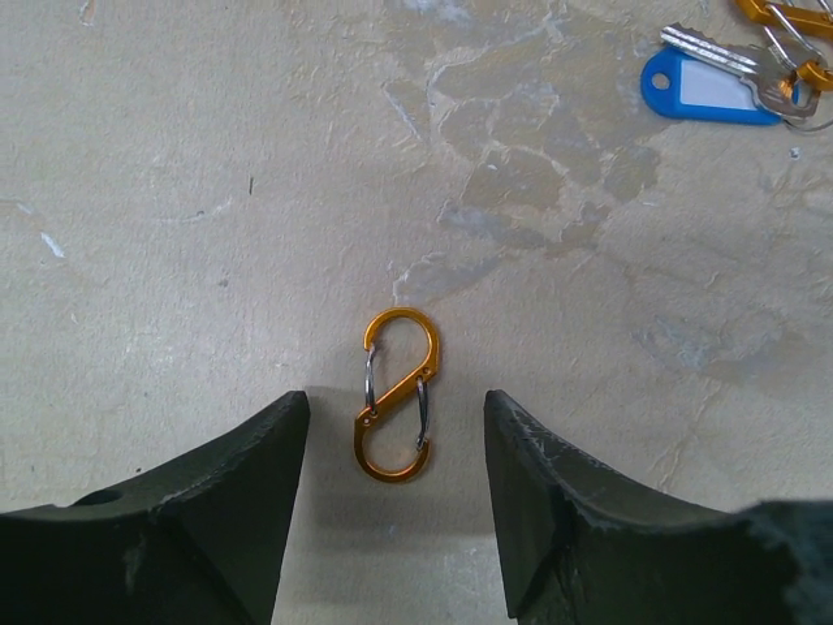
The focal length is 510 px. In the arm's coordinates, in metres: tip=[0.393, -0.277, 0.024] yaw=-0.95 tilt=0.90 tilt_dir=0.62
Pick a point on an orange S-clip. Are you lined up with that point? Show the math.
Orange S-clip: pixel (397, 393)
Going straight down, the gripper lands at: (395, 400)
Gap right in the image ≈ 0.001 m
Gap up in the image ≈ 0.002 m
Image right, in the arm's axes = (cos(yaw), sin(yaw)) = (cos(-0.95), sin(-0.95)) = (0.582, -0.813)
Image up, in the arm's axes = (-sin(yaw), cos(yaw)) = (0.813, 0.582)
Move = gap right × image right + gap up × image up = 0.001 × (0.582, -0.813) + 0.002 × (0.813, 0.582) = (0.002, 0.000) m
New position = tip + move = (0.393, -0.277) + (0.002, 0.000) = (0.395, -0.277) m
Distance to move = √(0.002² + 0.000²) = 0.002 m
Lined up (within 0.02 m)? 0.002 < 0.02, so yes
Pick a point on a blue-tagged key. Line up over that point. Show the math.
Blue-tagged key: pixel (710, 85)
Going straight down, the gripper lands at: (395, 400)
Gap right in the image ≈ 0.097 m
Gap up in the image ≈ 0.096 m
Image right, in the arm's axes = (cos(yaw), sin(yaw)) = (cos(-0.95), sin(-0.95)) = (0.582, -0.813)
Image up, in the arm's axes = (-sin(yaw), cos(yaw)) = (0.813, 0.582)
Move = gap right × image right + gap up × image up = 0.097 × (0.582, -0.813) + 0.096 × (0.813, 0.582) = (0.135, -0.023) m
New position = tip + move = (0.393, -0.277) + (0.135, -0.023) = (0.528, -0.300) m
Distance to move = √(0.135² + (-0.023)²) = 0.137 m
Lined up before the move (within 0.02 m)? 0.137 ≥ 0.02, so no
